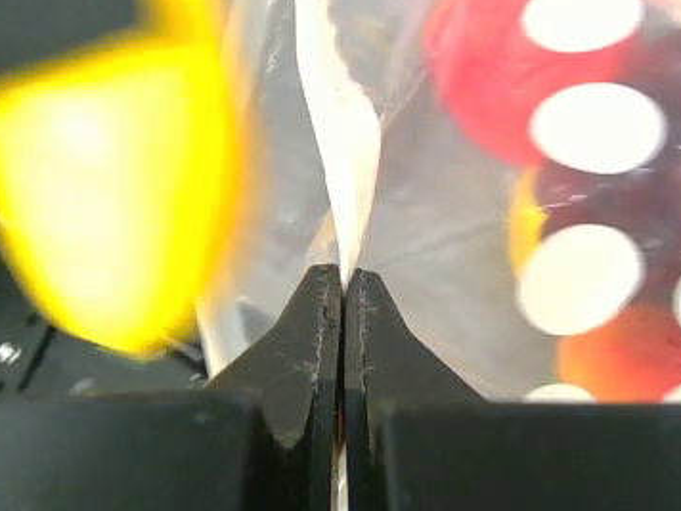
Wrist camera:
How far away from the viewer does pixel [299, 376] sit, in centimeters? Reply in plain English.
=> Pixel [299, 376] is at a depth of 9.3 centimeters.
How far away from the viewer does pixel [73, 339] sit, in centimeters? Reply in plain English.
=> Seen from the camera, pixel [73, 339] lies at a depth of 39.7 centimeters.
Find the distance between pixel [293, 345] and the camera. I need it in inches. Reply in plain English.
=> Pixel [293, 345] is at a depth of 4.1 inches.
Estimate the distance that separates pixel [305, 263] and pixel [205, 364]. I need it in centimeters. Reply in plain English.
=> The 3D distance between pixel [305, 263] and pixel [205, 364] comes to 7.2 centimeters.
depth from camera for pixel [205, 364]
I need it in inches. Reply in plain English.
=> Pixel [205, 364] has a depth from the camera of 14.6 inches.
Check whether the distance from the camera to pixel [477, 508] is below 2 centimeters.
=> no
